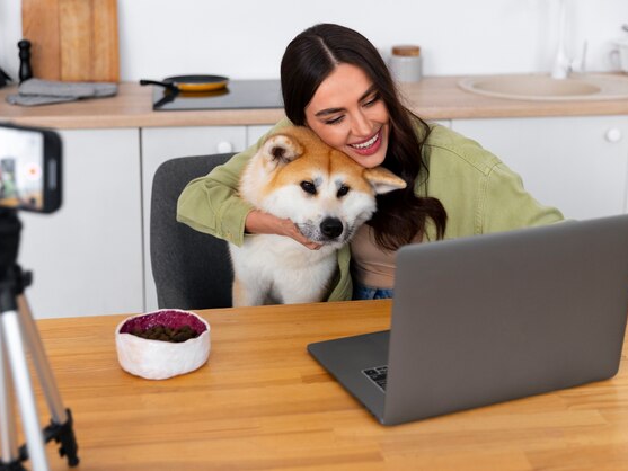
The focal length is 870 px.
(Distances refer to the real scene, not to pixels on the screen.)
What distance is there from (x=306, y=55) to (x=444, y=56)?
1.60m

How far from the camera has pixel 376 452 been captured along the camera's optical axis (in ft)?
3.52

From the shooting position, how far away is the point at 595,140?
2744 millimetres

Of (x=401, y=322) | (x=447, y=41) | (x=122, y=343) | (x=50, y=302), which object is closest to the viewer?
(x=401, y=322)

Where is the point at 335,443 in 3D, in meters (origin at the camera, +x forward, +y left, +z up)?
(1.09, -0.03, -0.26)

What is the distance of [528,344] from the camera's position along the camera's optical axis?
1.15 meters

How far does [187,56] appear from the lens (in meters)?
3.02

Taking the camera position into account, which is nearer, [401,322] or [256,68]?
[401,322]

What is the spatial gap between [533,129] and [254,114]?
2.86 feet

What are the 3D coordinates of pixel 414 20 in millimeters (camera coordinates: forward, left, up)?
(3083, -357, 764)

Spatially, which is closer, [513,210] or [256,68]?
[513,210]

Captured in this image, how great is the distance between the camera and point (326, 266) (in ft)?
6.13

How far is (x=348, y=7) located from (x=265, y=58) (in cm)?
34

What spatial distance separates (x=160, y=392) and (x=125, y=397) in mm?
48

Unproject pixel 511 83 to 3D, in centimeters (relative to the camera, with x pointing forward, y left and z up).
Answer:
(311, -71, 54)

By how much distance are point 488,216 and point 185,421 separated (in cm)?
77

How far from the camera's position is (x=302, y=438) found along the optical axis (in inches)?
43.3

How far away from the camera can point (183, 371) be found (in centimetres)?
126

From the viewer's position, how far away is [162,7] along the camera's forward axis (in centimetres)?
296

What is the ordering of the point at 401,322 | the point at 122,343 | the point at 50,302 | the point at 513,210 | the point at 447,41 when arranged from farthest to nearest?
1. the point at 447,41
2. the point at 50,302
3. the point at 513,210
4. the point at 122,343
5. the point at 401,322

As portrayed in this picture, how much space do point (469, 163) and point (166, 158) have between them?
1141 mm

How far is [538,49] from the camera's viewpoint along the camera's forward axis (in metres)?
3.17

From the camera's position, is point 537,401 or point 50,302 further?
point 50,302
